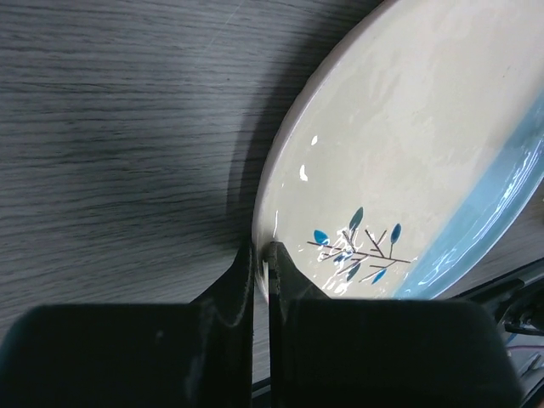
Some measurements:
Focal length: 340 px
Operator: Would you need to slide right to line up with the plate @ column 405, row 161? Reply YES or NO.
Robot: YES
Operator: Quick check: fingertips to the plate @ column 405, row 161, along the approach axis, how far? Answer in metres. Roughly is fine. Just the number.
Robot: 0.05
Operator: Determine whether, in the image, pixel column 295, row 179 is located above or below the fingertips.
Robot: above
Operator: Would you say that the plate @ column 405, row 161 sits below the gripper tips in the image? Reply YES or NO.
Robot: NO
